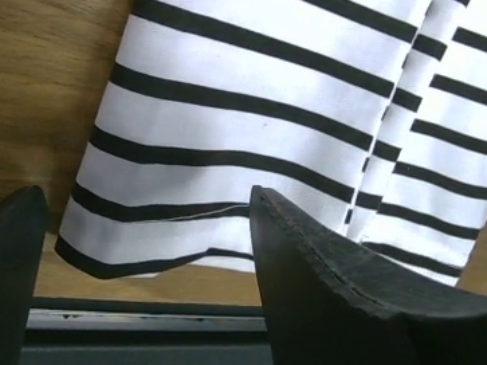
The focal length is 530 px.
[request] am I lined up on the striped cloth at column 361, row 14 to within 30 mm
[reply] No.
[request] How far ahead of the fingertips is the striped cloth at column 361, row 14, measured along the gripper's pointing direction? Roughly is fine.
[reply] 5 cm.
